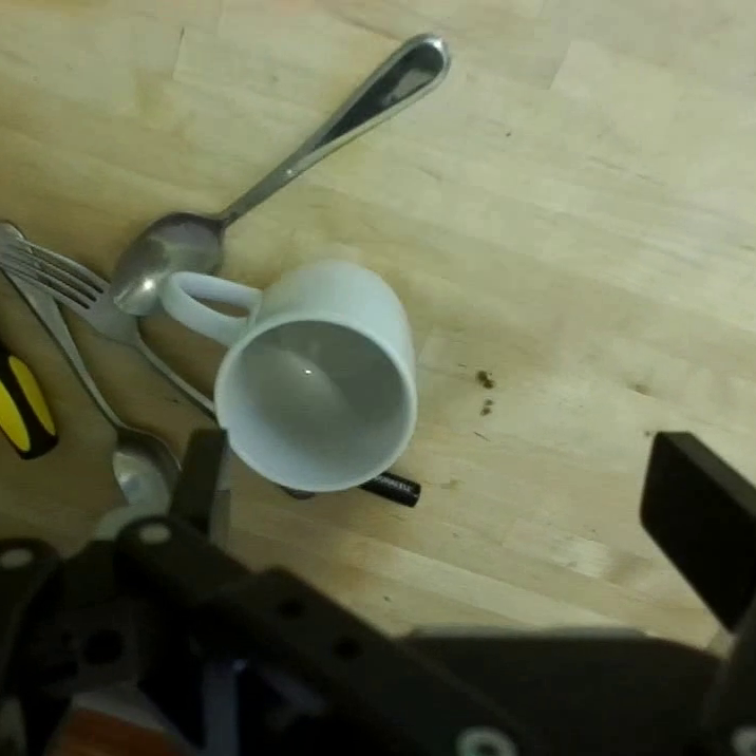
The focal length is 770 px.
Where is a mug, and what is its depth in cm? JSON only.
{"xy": [316, 378], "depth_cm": 37.2}
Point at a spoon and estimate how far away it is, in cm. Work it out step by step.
Position in the image: (180, 244)
Edge pixels: (113, 298), (449, 57)
Size in pixels = √((449 - 113)² + (298 - 57)²) = 413 px
Real size ≈ 19.3 cm
Distance from the camera = focal length × real size / size in pixels = 770 × 19.3 / 413 = 36.0 cm
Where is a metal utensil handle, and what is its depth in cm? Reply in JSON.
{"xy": [410, 75], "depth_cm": 34.3}
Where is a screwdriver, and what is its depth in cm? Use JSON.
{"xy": [6, 383], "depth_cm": 41.9}
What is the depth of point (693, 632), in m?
0.462
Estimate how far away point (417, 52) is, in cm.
33.9
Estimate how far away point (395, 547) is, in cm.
46.3
